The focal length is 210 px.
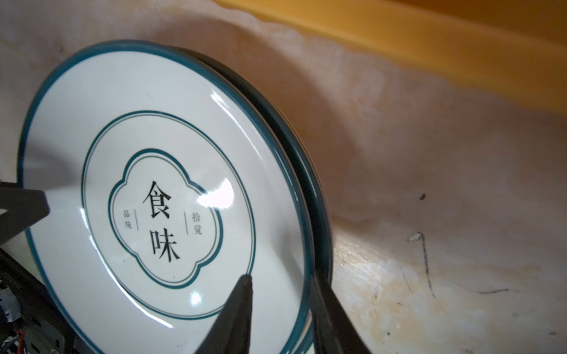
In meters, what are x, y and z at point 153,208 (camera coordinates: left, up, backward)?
(0.080, -0.018, -0.129)

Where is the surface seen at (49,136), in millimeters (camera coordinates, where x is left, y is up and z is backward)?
(144, 23, -126)

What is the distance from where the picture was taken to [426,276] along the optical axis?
11.4 cm

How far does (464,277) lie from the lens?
109 mm

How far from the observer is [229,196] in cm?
11.1

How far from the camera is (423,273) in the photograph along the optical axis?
0.114 meters

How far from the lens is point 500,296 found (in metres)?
0.106

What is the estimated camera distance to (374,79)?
9.9 centimetres

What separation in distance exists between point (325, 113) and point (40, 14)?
0.750 ft

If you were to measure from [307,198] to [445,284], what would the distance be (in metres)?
0.085

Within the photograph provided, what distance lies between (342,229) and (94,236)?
0.549 ft

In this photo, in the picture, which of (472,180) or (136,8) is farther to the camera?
(136,8)

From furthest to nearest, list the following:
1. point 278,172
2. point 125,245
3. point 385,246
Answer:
point 125,245 → point 385,246 → point 278,172

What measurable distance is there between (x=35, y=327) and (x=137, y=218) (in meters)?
0.250

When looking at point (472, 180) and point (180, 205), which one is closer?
point (472, 180)

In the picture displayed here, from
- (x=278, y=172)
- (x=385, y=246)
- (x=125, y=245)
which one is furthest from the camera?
(x=125, y=245)

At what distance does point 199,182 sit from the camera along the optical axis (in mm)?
115

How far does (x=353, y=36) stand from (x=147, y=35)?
0.416 feet

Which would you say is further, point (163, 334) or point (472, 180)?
point (163, 334)

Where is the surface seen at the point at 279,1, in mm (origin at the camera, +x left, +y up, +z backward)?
(2, 83, -101)

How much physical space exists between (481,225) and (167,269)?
172 mm

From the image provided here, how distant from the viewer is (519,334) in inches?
4.22

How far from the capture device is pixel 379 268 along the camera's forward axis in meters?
0.120
